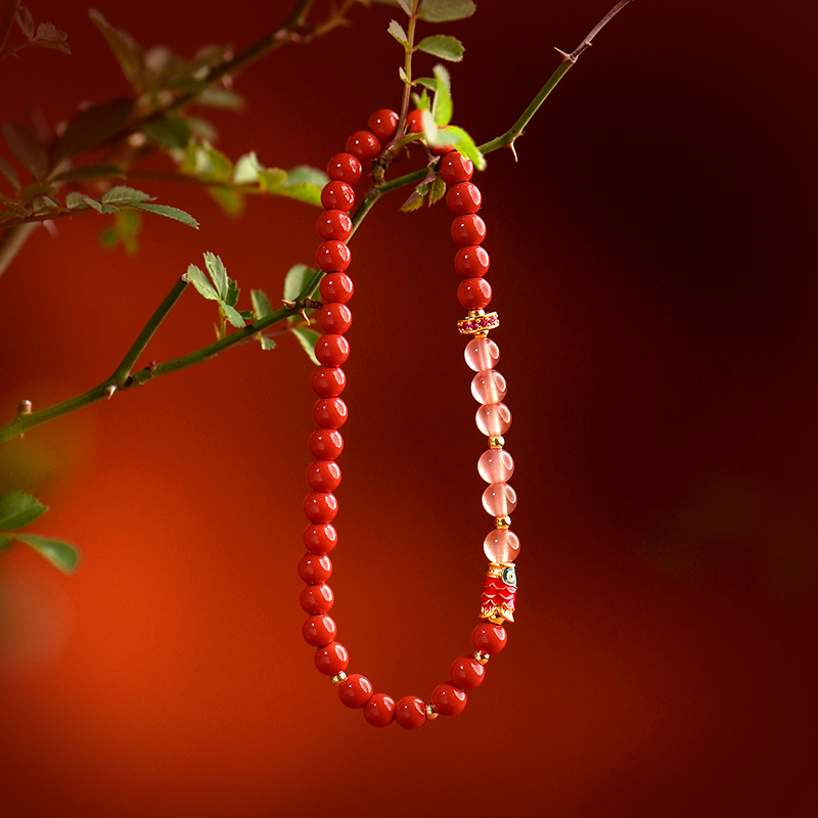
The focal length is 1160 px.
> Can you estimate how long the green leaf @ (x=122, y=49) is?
Estimated 0.7 inches.
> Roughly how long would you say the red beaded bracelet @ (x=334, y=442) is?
My estimate is 5.5 inches.
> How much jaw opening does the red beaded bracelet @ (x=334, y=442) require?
Around 1.8 inches across.
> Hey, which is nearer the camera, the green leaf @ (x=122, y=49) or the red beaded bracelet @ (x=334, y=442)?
the green leaf
